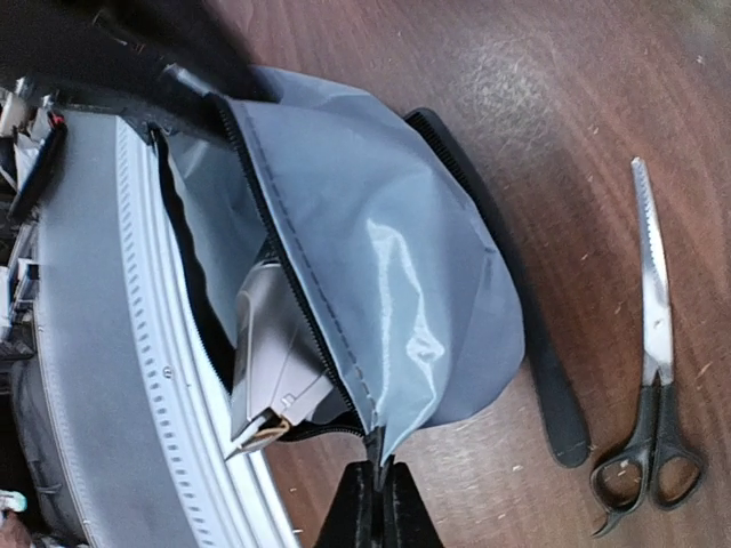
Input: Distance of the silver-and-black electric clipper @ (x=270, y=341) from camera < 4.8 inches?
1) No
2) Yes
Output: 2)
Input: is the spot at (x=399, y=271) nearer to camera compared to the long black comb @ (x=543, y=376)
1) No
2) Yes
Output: 2)
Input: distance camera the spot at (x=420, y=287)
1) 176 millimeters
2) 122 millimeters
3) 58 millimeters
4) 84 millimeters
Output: 4)
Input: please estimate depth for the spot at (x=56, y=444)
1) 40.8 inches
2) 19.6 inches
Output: 2)
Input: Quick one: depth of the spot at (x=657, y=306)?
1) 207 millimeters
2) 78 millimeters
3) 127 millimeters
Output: 3)
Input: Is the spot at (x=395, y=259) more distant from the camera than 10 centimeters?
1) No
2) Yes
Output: 1)
